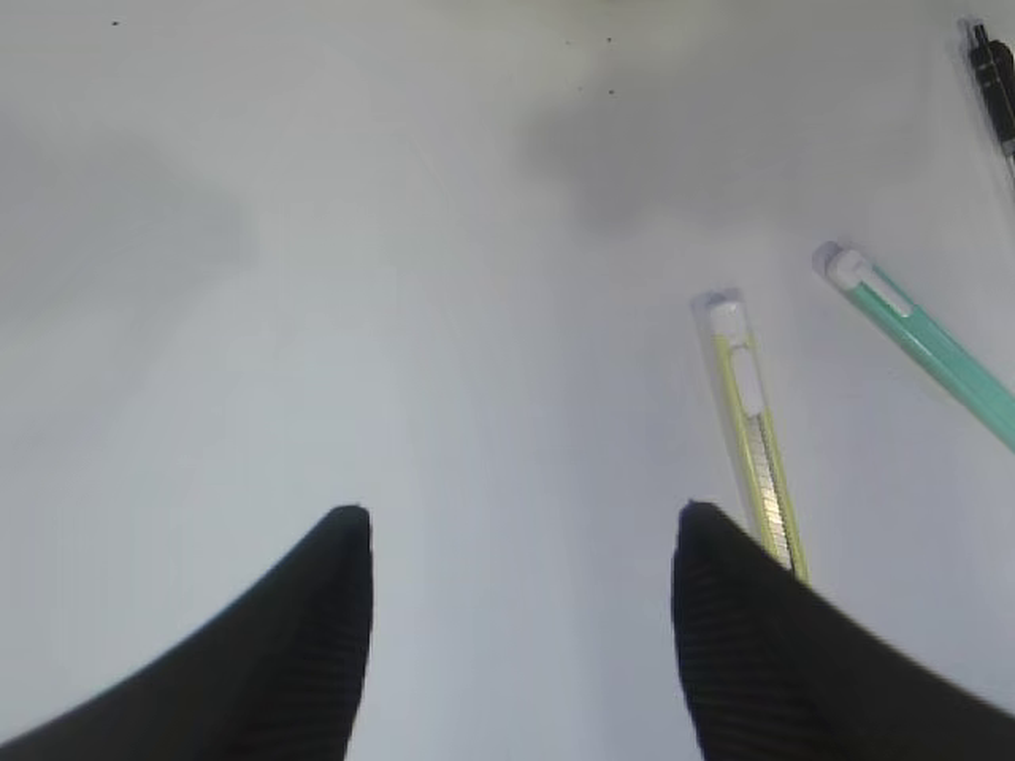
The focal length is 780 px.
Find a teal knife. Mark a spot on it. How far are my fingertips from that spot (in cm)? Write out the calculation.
Where the fingertips would meet: pixel (522, 560), depth ≈ 12.0 cm
Teal knife: pixel (928, 340), depth ≈ 33.3 cm
Forward = object depth − fingertip depth = 33.3 − 12.0 = 21.3 cm
Right of the fingertips ≈ 17.6 cm
Down from the fingertips ≈ -3.8 cm
Distance = √(forward² + right² + down²) = √(21.3² + 17.6² + (-3.8)²) = 27.9 cm
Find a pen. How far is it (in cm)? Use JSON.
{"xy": [995, 72], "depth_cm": 33.6}
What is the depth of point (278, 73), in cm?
31.4
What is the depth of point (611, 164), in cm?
32.7
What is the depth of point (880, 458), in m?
0.339
